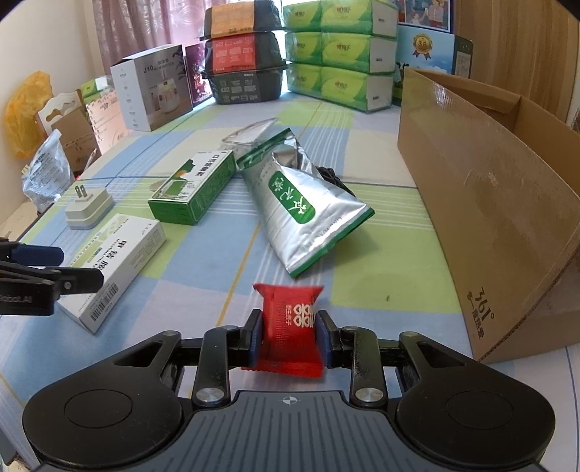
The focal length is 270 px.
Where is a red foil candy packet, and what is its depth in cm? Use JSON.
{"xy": [289, 349], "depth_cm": 12.7}
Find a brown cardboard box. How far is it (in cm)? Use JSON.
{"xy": [494, 167], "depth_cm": 12.5}
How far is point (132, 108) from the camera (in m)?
0.48
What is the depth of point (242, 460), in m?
0.04
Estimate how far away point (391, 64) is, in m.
0.43
